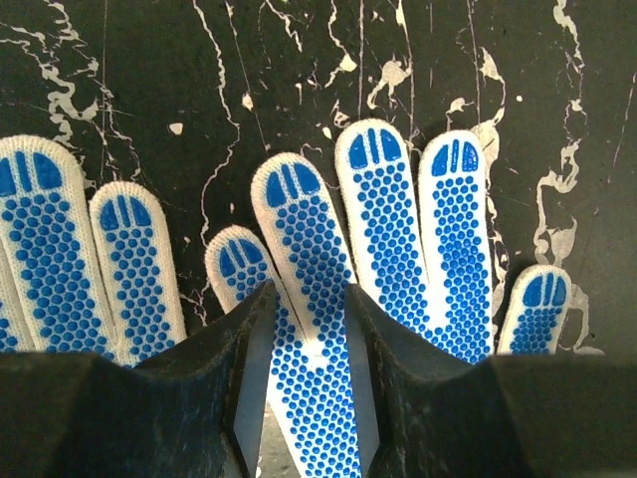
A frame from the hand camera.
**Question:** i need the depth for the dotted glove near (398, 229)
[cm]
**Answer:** 15.4

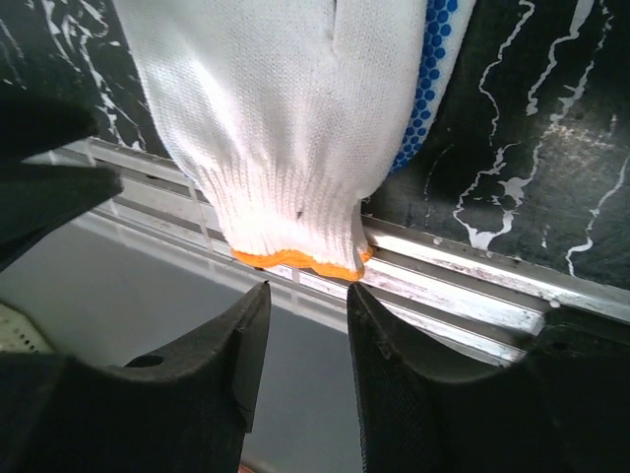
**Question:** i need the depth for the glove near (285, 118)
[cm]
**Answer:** 15.5

